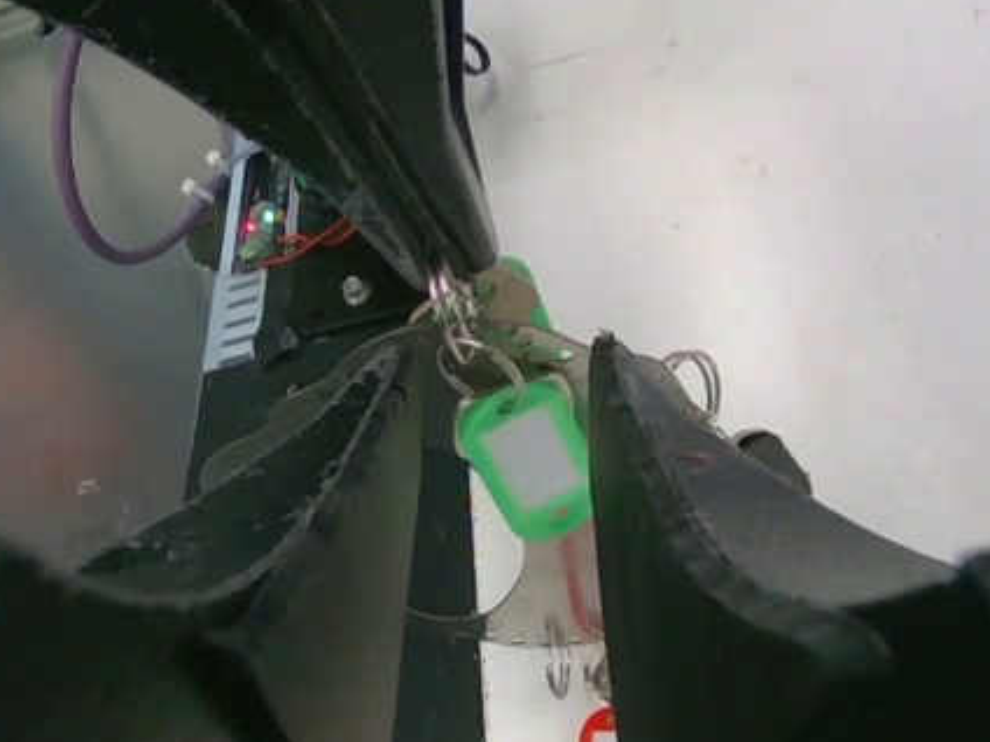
How far apart are the fingertips and the green-tagged key located at (526, 460)? 33 mm
